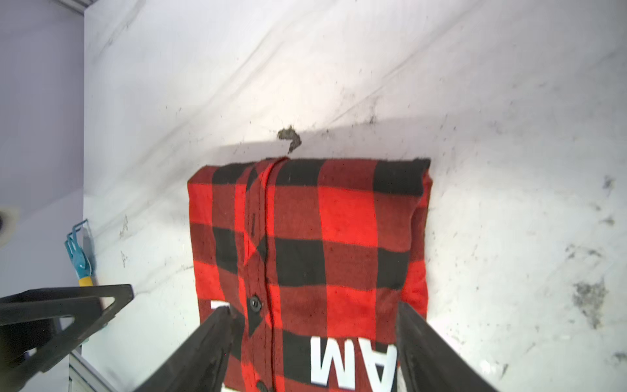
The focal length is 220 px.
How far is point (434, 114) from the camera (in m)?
0.180
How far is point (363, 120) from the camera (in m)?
0.206
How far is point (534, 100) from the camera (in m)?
0.153
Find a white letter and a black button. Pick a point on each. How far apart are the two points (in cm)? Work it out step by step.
White letter: at (321, 370), depth ≈ 18.8 cm
Black button: at (255, 302), depth ≈ 20.3 cm
Gap across the image ≈ 7.6 cm
Depth gap = 20.3 - 18.8 = 1.5 cm
Straight-line distance = sqrt(gap across the image^2 + depth gap^2) = sqrt(7.6^2 + 1.5^2) = 7.7 cm
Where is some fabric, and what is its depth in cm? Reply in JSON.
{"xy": [308, 232], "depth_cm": 18.1}
